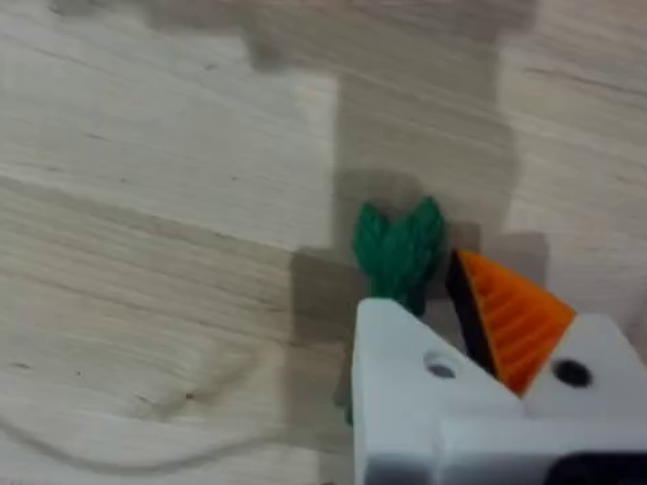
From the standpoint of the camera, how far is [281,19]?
0.167 meters

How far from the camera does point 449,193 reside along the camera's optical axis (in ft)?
0.624

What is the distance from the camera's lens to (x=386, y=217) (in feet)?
0.628

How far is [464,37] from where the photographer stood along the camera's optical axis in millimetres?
173

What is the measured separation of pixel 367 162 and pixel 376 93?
25 millimetres

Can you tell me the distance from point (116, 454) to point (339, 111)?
0.178 metres

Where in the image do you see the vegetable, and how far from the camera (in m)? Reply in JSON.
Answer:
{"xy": [398, 245], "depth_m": 0.195}

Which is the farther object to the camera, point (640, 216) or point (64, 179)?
point (640, 216)

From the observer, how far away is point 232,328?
7.98 inches

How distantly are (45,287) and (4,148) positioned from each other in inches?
2.10

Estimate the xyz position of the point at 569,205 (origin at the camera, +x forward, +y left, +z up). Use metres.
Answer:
(0.195, -0.099, 0.015)

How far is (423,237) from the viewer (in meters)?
0.196

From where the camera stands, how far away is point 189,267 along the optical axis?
19.3cm

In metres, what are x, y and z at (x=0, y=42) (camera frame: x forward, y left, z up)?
(0.163, 0.106, 0.065)

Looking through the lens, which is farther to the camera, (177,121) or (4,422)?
(4,422)

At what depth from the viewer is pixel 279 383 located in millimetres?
213

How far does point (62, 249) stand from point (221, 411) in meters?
0.094
